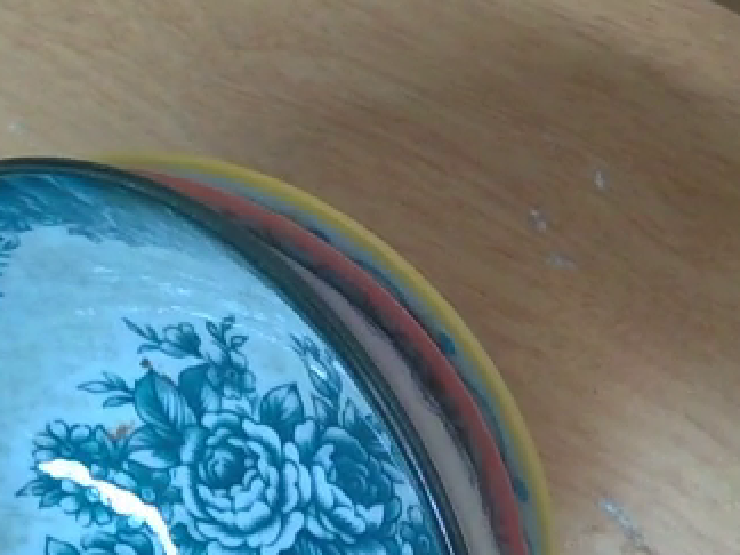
Give the depth of the point at (480,393) relative to the camera. Answer in a sentence. The point at (480,393) appears at a camera distance of 11.0 cm.
Would the point at (604,26) be farther from the viewpoint than the point at (227,325)? Yes
how far away is the point at (222,1) from the camera in this shot
Answer in a sentence. Along the camera's viewing axis, the point at (222,1) is 19.0 cm out.
what is distance of the point at (487,170) to the camera
Answer in a sentence. The point at (487,170) has a depth from the camera of 17.3 cm.
